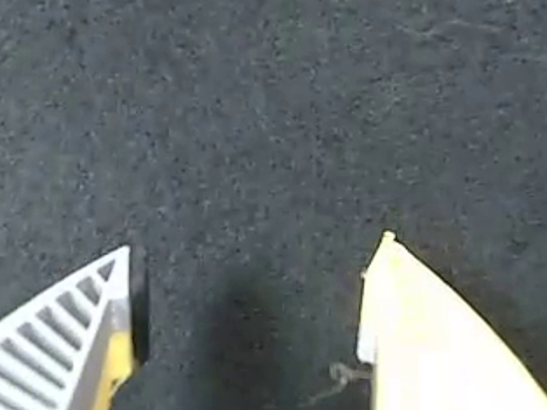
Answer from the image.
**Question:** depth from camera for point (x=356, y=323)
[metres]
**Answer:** 0.14 metres

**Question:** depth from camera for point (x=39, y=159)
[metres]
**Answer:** 0.15 metres

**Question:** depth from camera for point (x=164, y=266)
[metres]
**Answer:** 0.14 metres

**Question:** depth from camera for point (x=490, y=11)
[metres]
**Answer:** 0.15 metres

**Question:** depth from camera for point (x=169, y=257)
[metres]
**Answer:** 0.14 metres

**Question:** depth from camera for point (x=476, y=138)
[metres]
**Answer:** 0.14 metres

